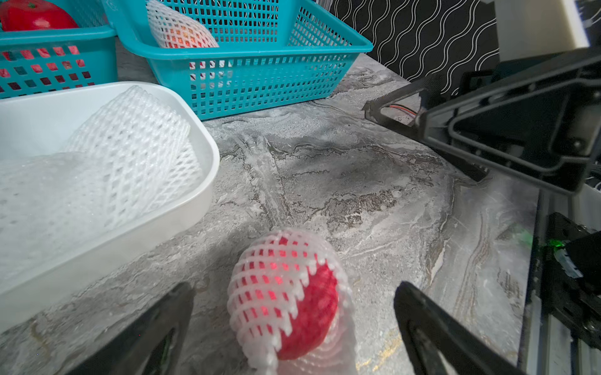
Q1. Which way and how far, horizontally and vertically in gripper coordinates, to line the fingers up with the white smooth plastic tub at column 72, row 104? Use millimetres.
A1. Left: 216 mm, up: 55 mm

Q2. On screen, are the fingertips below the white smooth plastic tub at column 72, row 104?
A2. Yes

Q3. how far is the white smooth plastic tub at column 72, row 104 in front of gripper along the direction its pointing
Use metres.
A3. 0.148 m

